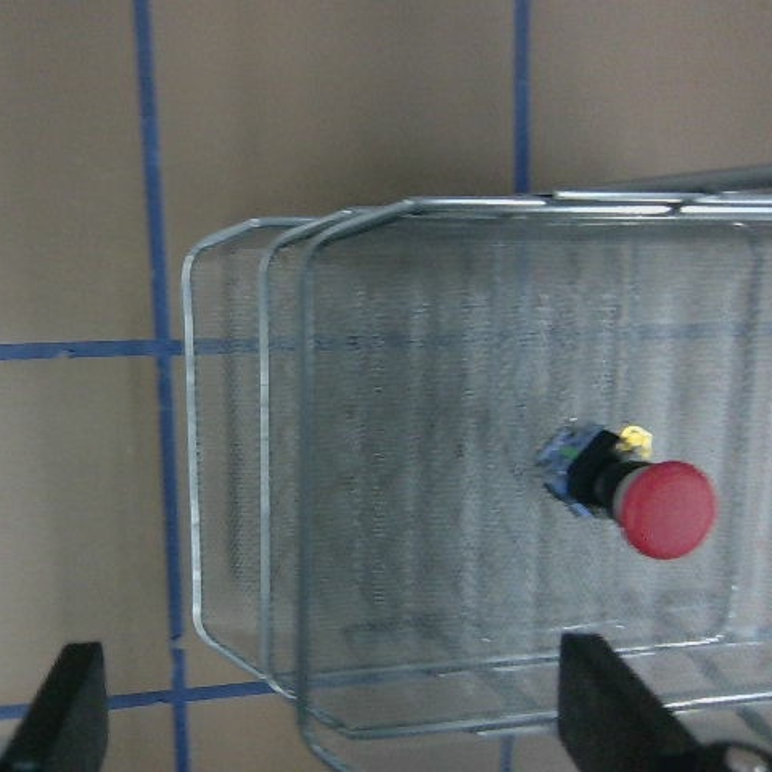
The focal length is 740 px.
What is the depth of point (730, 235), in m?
0.505
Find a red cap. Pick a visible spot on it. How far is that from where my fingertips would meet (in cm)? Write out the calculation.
Where the fingertips would meet: at (328, 661), depth ≈ 16.0 cm
Red cap: at (663, 507), depth ≈ 28.4 cm
Forward = object depth − fingertip depth = 28.4 − 16.0 = 12.4 cm
Right of the fingertips ≈ 13.7 cm
Down from the fingertips ≈ -1.2 cm
Distance = √(forward² + right² + down²) = √(12.4² + 13.7² + (-1.2)²) = 18.5 cm
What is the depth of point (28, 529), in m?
0.475
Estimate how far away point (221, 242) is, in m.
0.463
